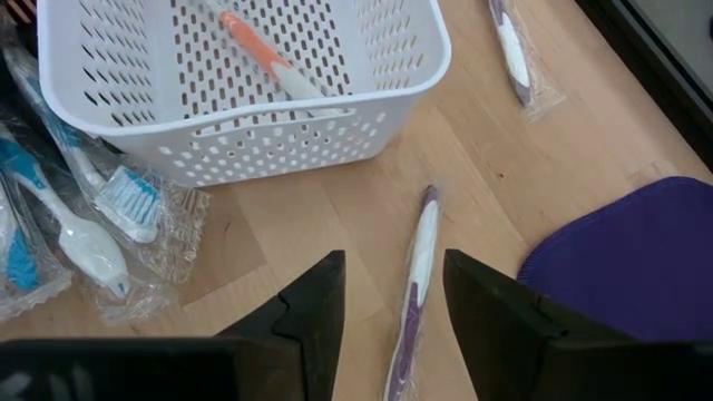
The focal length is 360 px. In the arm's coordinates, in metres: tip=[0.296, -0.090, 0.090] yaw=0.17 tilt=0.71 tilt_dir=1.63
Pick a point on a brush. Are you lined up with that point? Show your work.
Brush: at (127, 199)
Going straight down, the gripper lands at: (362, 294)
Offset right in the picture ≈ -0.087 m
Offset up in the picture ≈ 0.021 m
Picture right, in the arm's axes = (cos(yaw), sin(yaw)) = (cos(0.17), sin(0.17)) = (0.986, 0.169)
Picture up, in the arm's axes = (-sin(yaw), cos(yaw)) = (-0.169, 0.986)
Move = offset right * picture right + offset up * picture up = -0.087 * (0.986, 0.169) + 0.021 * (-0.169, 0.986) = (-0.089, 0.006) m
New position = tip + move = (0.296, -0.090) + (-0.089, 0.006) = (0.207, -0.084) m
Distance to move = sqrt((-0.089)^2 + 0.006^2) = 0.089 m
Lined up (within 0.02 m)? 0.089 >= 0.02, so no
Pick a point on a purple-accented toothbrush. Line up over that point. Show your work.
Purple-accented toothbrush: at (427, 232)
Going straight down, the gripper lands at: (362, 294)
Offset right in the picture ≈ 0.037 m
Offset up in the picture ≈ 0.034 m
Picture right, in the arm's axes = (cos(yaw), sin(yaw)) = (cos(0.17), sin(0.17)) = (0.986, 0.169)
Picture up, in the arm's axes = (-sin(yaw), cos(yaw)) = (-0.169, 0.986)
Move = offset right * picture right + offset up * picture up = 0.037 * (0.986, 0.169) + 0.034 * (-0.169, 0.986) = (0.031, 0.040) m
New position = tip + move = (0.296, -0.090) + (0.031, 0.040) = (0.327, -0.050) m
Distance to move = sqrt(0.031^2 + 0.040^2) = 0.051 m
Already lined up (within 0.02 m)? 0.051 >= 0.02, so no
